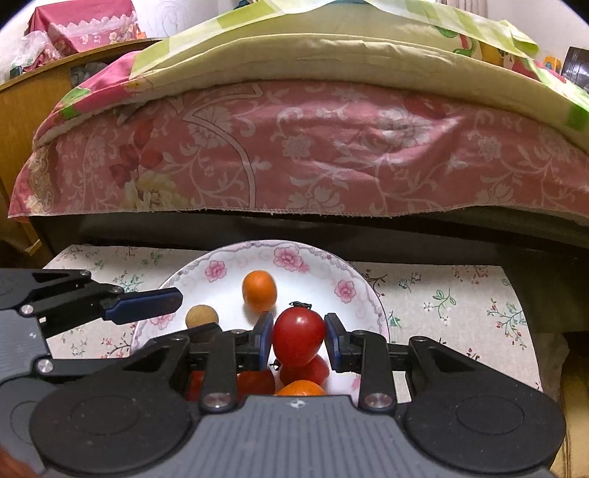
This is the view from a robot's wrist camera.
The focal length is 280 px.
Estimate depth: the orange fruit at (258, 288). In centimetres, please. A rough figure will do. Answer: Roughly 20 centimetres.
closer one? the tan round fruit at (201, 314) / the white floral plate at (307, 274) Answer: The tan round fruit, by the look of it.
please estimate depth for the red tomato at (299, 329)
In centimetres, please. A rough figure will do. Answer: I'd estimate 13 centimetres.
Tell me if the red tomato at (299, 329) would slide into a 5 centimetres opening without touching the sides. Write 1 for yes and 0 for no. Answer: 1
